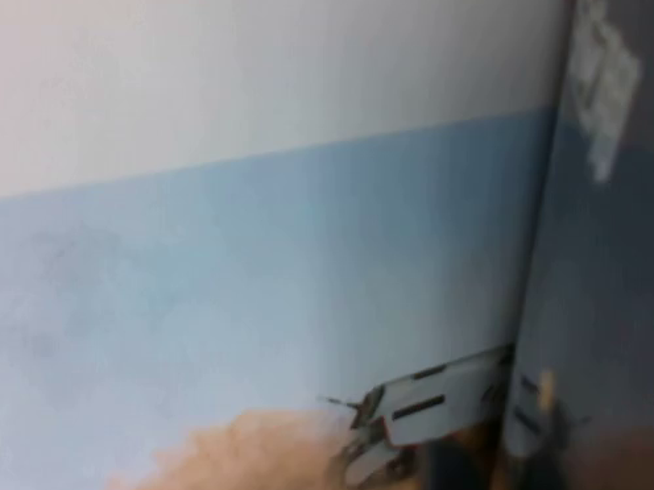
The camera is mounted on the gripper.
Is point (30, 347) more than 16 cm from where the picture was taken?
no
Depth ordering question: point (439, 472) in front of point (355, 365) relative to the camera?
yes
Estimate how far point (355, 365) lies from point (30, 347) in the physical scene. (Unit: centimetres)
5.7
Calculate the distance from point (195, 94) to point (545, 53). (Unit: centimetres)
5.5
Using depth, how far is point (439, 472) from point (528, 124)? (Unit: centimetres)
5.8
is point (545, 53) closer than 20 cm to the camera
yes
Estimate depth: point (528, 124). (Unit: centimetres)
13.0
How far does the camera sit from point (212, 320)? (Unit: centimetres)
11.7
